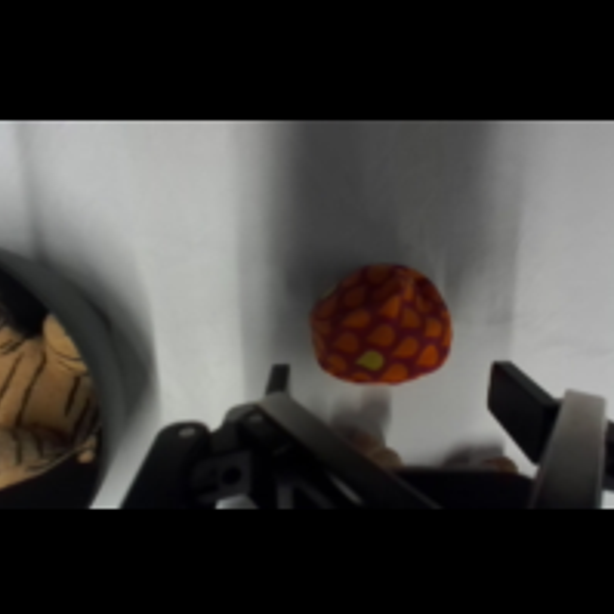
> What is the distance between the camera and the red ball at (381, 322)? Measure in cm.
16.7 cm
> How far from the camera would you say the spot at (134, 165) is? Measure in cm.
21.0 cm
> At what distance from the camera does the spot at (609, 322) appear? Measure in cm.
21.2 cm
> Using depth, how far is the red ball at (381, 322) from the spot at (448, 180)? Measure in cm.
9.6 cm
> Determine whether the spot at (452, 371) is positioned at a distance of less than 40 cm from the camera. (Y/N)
Y
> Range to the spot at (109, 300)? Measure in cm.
22.2 cm
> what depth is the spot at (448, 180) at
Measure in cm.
20.5 cm
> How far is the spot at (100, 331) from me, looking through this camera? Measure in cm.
19.2 cm
